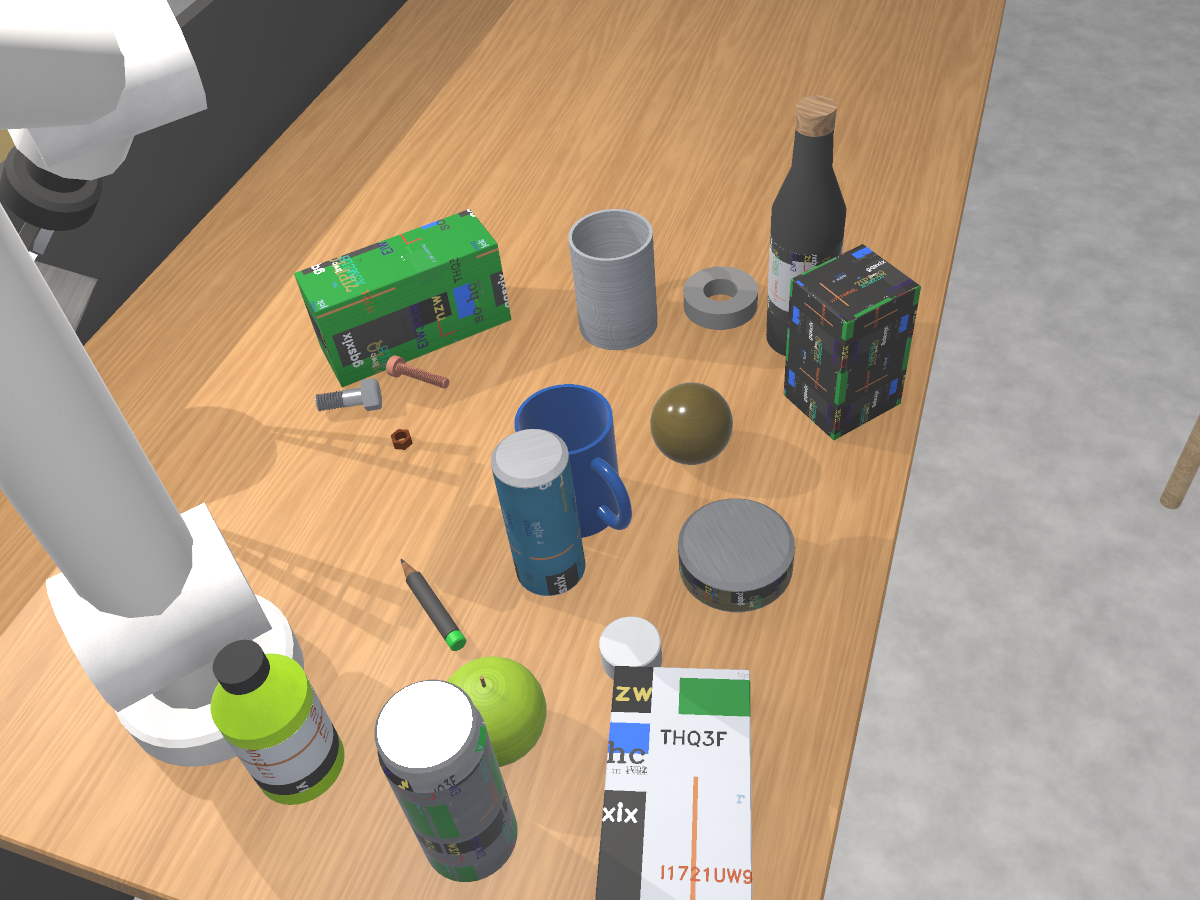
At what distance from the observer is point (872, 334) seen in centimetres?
83.0

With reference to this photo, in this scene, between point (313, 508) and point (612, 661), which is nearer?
point (612, 661)

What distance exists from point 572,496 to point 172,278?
59.6cm

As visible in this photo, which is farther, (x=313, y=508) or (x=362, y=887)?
(x=313, y=508)

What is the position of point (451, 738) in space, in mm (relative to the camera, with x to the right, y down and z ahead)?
(-79, 153, 576)

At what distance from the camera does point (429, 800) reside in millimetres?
584

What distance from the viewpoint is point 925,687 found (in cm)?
140.9

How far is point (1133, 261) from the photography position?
76.22 inches

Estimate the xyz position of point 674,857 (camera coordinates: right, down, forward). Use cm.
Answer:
(4.4, 24.0, 64.0)

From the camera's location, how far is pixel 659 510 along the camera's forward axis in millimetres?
863

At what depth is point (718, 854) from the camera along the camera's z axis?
63.9 cm

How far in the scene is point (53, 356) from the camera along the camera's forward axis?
21.59 inches

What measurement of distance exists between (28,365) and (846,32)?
111.1cm

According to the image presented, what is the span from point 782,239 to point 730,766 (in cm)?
42.7

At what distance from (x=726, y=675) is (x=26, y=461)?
43.6 cm

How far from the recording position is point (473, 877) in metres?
0.666

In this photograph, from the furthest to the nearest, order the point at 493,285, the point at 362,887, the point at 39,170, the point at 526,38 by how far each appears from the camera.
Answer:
the point at 526,38 → the point at 493,285 → the point at 39,170 → the point at 362,887

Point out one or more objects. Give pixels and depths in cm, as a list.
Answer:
- bottle [275,723]: 65.5 cm
